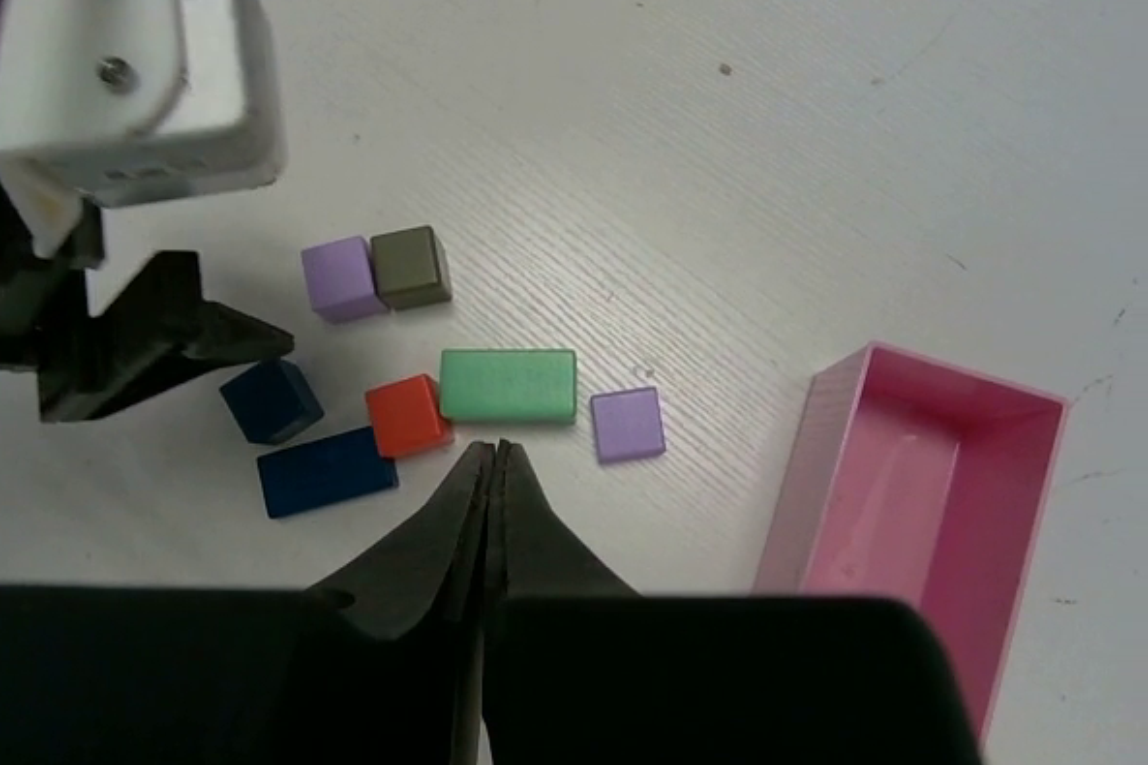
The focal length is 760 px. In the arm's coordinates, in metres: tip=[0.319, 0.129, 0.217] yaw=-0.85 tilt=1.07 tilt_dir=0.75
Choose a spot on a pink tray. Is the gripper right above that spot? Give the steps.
Pink tray: at (804, 485)
Going straight down, the gripper lands at: (545, 495)
Error right in the image ~ 0.108 m
Error up in the image ~ 0.003 m
Image right, in the arm's axes = (cos(yaw), sin(yaw)) = (cos(-0.85), sin(-0.85)) = (0.660, -0.751)
Image up, in the arm's axes = (-sin(yaw), cos(yaw)) = (0.751, 0.660)
Move = error right * image right + error up * image up = 0.108 * (0.660, -0.751) + 0.003 * (0.751, 0.660) = (0.074, -0.079) m
Target = tip + move = (0.319, 0.129) + (0.074, -0.079) = (0.393, 0.050) m
Length of the move = sqrt(0.074**2 + (-0.079)**2) = 0.108 m
Lined up (within 0.02 m)? 0.108 >= 0.02, so no
